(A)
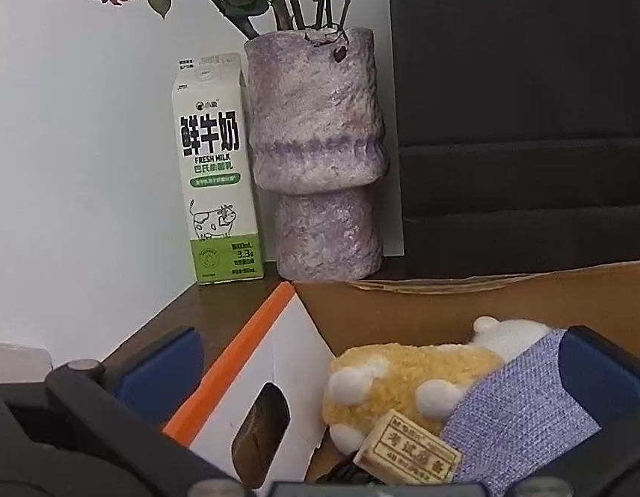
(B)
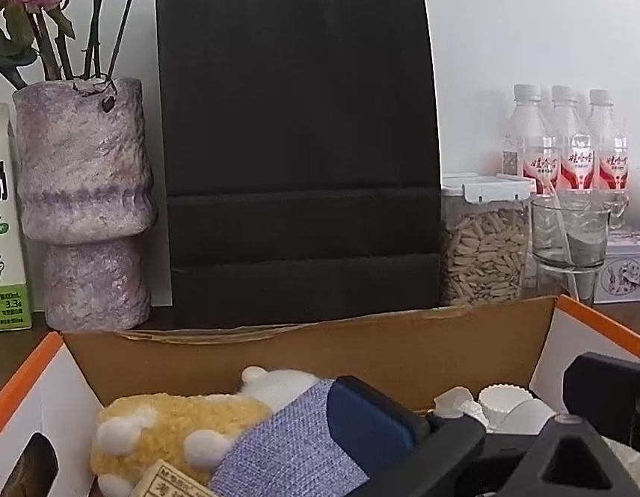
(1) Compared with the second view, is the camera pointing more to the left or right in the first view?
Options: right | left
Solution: left
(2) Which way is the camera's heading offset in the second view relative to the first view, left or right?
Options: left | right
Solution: right
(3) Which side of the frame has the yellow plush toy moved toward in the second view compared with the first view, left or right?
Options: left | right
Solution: left
